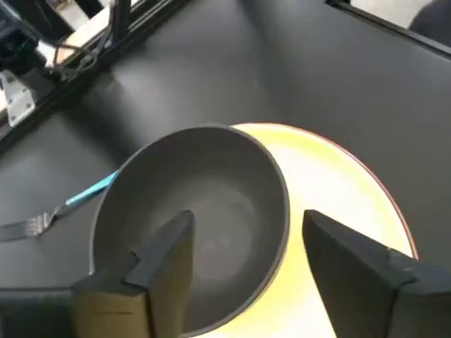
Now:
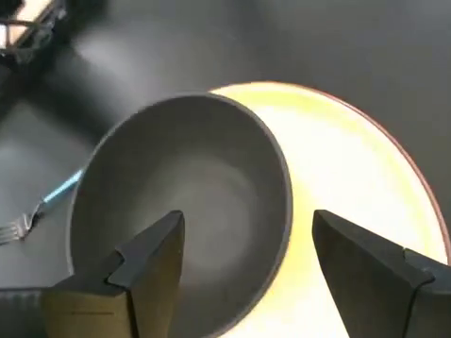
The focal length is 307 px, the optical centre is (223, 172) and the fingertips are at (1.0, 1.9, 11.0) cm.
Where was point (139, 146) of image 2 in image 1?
[161, 166]
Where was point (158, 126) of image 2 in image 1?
[181, 150]
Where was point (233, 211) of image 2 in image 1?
[237, 230]
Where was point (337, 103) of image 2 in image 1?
[336, 148]
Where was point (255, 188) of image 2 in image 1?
[258, 209]
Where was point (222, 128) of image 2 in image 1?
[236, 158]
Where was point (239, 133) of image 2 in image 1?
[248, 163]
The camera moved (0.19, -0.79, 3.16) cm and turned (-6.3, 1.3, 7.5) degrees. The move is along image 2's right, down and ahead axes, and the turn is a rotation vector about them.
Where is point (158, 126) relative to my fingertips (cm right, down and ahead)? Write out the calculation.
Same point in image 1: (181, 150)
Lens distortion: small, but the parallax is too slight for a reliable depth
Estimated depth: about 20.7 cm
Right of the camera = (x - centre x) * depth / focal length = (158 - 223) * 20.7 / 307 = -4.4 cm
Down from the camera = (y - centre y) * depth / focal length = (126 - 172) * 20.7 / 307 = -3.1 cm
From the fingertips = (right, down, depth) - fingertips = (-4.4, -3.1, 20.7) - (1.0, 1.9, 11.0) = (-5.4, -5.0, 9.7) cm
If I closed now, would that point be between the fingertips? no
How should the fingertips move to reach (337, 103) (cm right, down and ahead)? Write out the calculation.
Same point in image 1: (336, 148)
Lens distortion: small
Without the rotation = (336, 148) rotated by (6.3, -1.3, -7.5) degrees = (324, 100)
Shift in x = 324 - 337 = -13 px
Pixels from centre = 324 - 223 = 101 px
Depth = (focal length * move right - pixels from centre * move ahead) / shift = (307 * 0.19 - 101 * 3.16) / (-13) = (58.33 - 319.16) / (-13) = -260.83 / (-13) = 20.1 cm
Right of the camera = (x - centre x) * depth / focal length = (337 - 223) * 20.1 / 307 = 7.5 cm
Down from the camera = (y - centre y) * depth / focal length = (103 - 172) * 20.1 / 307 = -4.5 cm
From the fingertips = (right, down, depth) - fingertips = (7.5, -4.5, 20.1) - (1.0, 1.9, 11.0) = (6.5, -6.4, 9.1) cm
If I closed now, would that point be between the fingertips? no
